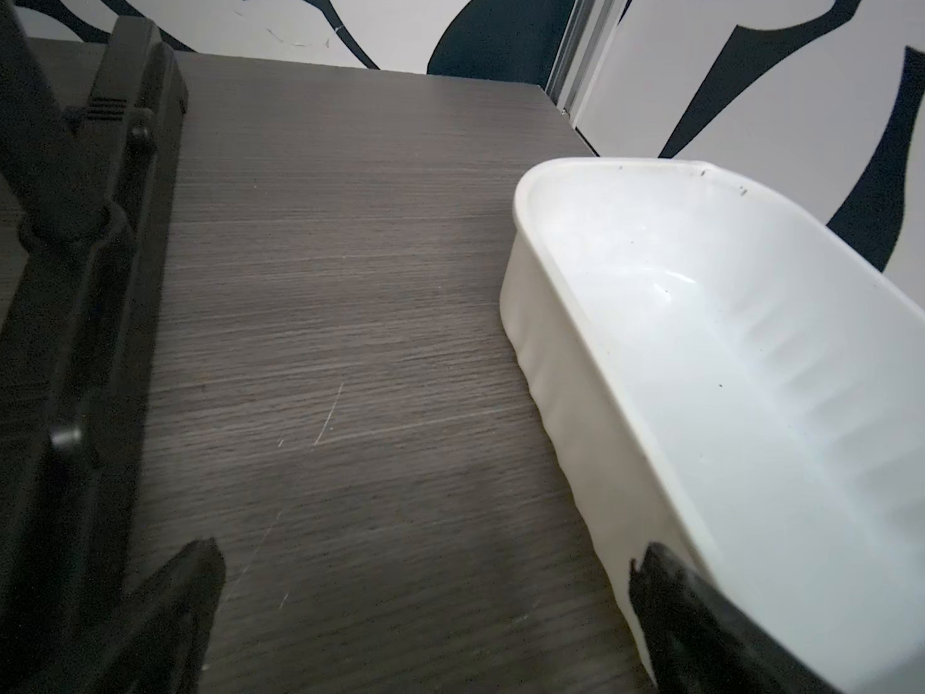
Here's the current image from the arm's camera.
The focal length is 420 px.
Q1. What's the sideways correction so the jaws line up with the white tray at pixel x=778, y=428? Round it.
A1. The arm's lateral step to align the jaws with the white tray at pixel x=778, y=428 is 16 cm to the right.

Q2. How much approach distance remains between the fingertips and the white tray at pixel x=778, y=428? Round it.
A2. Depth-wise, along the approach, the white tray at pixel x=778, y=428 lies in front of the fingers by 10 cm.

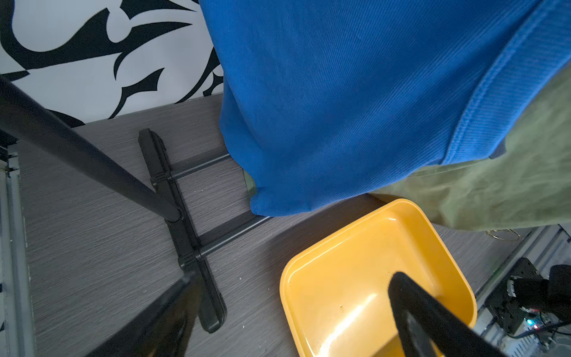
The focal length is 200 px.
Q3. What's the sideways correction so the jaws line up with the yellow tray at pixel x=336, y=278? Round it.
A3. The arm's lateral step to align the jaws with the yellow tray at pixel x=336, y=278 is 9 cm to the right.

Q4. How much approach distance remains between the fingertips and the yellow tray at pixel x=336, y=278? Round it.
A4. Depth-wise, along the approach, the yellow tray at pixel x=336, y=278 lies in front of the fingers by 21 cm.

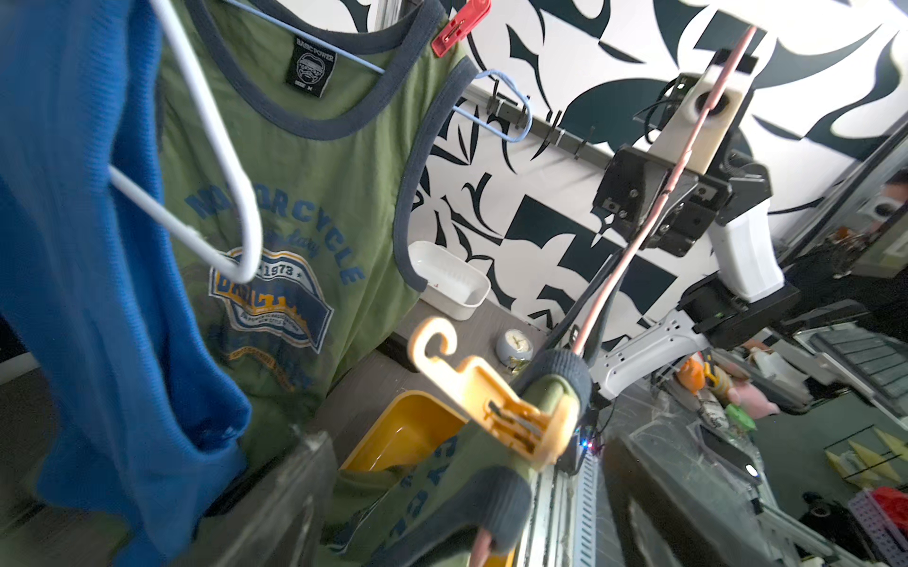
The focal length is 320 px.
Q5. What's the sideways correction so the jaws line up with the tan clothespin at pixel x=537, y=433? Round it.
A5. The arm's lateral step to align the jaws with the tan clothespin at pixel x=537, y=433 is 3 cm to the right.

